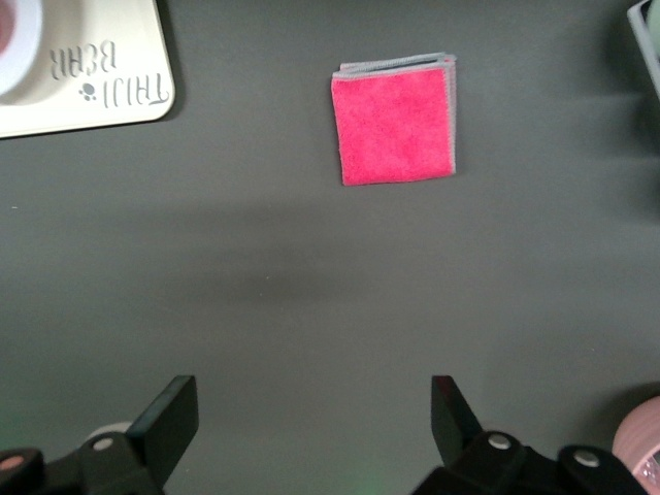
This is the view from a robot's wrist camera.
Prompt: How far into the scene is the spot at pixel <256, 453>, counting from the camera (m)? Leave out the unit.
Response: 0.606

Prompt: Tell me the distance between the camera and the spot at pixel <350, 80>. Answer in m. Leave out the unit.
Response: 0.403

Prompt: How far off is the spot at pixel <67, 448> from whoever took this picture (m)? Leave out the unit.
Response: 0.647

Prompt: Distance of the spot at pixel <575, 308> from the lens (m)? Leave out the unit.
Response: 0.469

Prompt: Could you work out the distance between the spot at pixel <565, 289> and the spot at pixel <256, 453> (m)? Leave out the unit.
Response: 0.492

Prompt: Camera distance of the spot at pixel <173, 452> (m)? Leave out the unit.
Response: 0.133

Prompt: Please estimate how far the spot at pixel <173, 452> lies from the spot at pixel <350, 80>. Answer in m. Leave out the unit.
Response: 0.368

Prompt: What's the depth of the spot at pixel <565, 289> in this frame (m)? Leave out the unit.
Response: 0.463

